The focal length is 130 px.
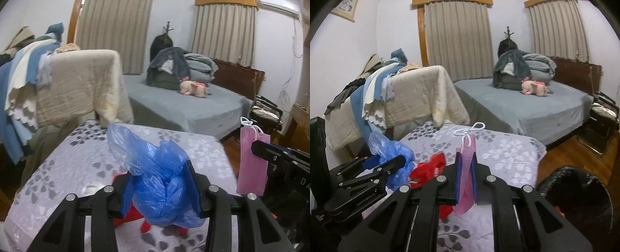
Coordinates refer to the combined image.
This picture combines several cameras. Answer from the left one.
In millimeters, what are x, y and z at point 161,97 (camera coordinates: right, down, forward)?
(53, -246, 1105)

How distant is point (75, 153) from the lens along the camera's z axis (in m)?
0.34

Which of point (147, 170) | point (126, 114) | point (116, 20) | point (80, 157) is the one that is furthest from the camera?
point (116, 20)

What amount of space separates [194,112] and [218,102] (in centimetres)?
55.9

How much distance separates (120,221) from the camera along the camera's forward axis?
19.3cm

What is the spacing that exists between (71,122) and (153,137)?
4.555 ft

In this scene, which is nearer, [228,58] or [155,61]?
[155,61]

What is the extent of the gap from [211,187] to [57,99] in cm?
53.9

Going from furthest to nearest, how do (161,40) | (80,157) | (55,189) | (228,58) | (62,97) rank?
1. (161,40)
2. (228,58)
3. (62,97)
4. (80,157)
5. (55,189)

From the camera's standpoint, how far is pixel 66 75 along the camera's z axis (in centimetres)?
38.0

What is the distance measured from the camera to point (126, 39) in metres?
2.13

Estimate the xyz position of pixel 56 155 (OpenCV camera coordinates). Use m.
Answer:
(-0.306, 0.087, 0.320)

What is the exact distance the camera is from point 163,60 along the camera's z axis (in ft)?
4.48

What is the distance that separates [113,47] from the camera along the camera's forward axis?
6.808 feet

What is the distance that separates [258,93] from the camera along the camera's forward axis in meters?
1.76

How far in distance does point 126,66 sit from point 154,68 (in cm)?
127.6

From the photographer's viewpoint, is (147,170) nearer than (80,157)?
Yes

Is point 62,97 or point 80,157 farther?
point 62,97

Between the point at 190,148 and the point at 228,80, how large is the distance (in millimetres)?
2355

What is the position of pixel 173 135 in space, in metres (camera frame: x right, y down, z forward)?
(0.067, 0.037, 0.492)

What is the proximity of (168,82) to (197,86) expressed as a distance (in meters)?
0.39

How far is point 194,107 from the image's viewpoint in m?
0.95

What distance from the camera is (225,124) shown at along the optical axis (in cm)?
117.0
